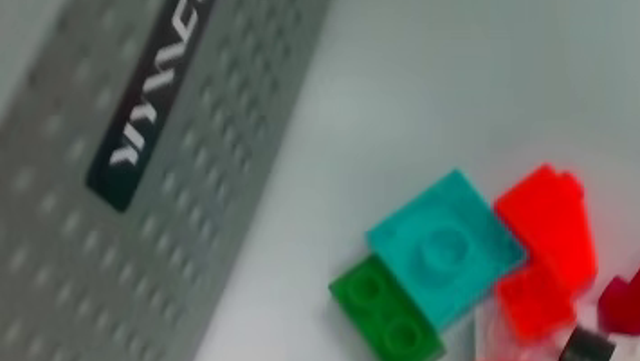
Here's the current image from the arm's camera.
Would you mind estimating how wide the teal block at (444, 244) is? [centimeters] 3.1 centimeters
Camera-to-label range? [centimeters] 21.3 centimeters
Based on this photo, what's the distance between the label at (179, 24) and the green block at (368, 293)? [centimeters] 10.2 centimeters
